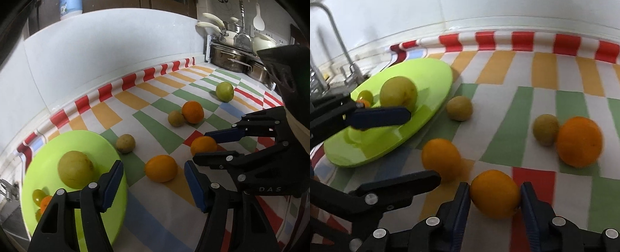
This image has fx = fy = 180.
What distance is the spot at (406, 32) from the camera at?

14.3 inches or so.

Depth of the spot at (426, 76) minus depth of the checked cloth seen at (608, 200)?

6.7 inches more distance.

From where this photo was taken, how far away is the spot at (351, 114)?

That's 5.2 inches.

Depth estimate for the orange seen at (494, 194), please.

Approximately 4.0 inches.

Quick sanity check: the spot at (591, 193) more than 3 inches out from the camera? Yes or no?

yes

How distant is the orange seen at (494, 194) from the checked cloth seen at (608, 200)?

Close to 3.7 inches.

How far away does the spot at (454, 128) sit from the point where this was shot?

Roughly 7.6 inches.

